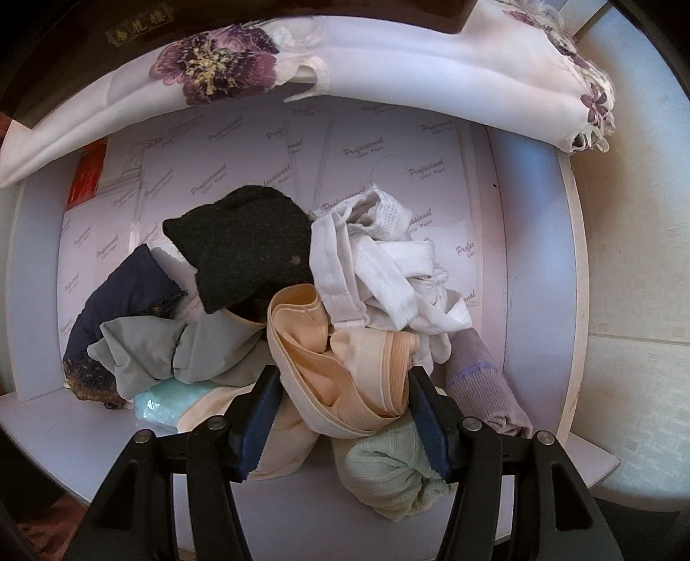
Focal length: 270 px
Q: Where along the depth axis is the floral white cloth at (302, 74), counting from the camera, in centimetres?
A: 8.7 cm
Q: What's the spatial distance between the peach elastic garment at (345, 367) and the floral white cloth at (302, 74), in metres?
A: 0.129 m
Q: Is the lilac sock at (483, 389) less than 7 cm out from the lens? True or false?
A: False
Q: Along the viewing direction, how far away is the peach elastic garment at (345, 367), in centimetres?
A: 10.4 cm
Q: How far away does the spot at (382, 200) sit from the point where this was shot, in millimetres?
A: 117 mm
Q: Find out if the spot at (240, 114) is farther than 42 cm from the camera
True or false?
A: False
